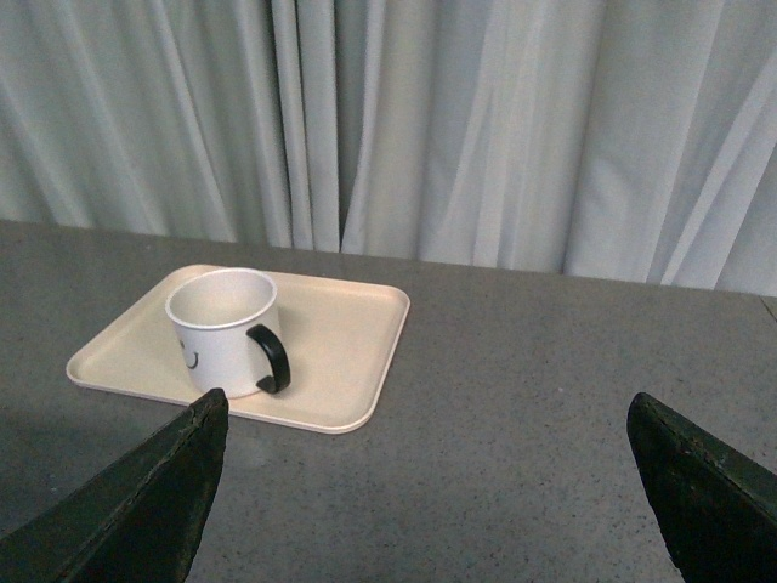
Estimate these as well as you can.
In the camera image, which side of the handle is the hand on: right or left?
right
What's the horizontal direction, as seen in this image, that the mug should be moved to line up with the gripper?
right
